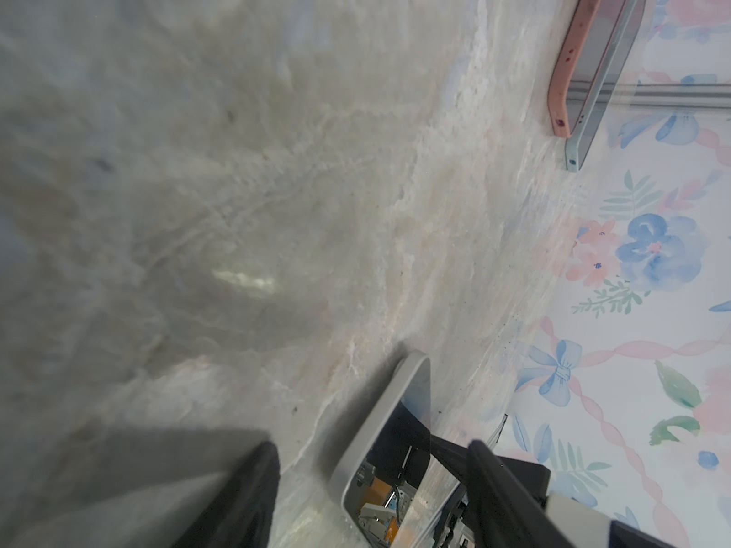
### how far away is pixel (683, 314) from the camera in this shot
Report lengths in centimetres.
Pixel (683, 314) sits about 58.7 centimetres away.

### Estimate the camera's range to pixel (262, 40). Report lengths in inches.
That's 2.3 inches.

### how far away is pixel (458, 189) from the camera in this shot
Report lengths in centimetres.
The depth is 14.0 centimetres.

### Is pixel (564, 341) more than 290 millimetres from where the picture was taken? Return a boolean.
True

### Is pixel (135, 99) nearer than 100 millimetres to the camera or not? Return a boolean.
True

